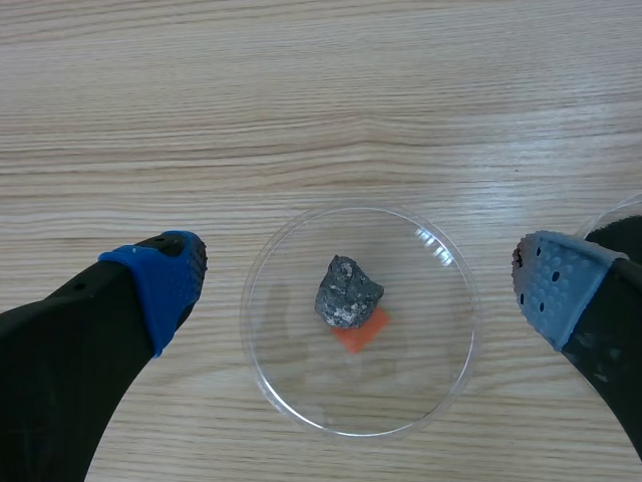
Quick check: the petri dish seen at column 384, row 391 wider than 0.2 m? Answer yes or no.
no
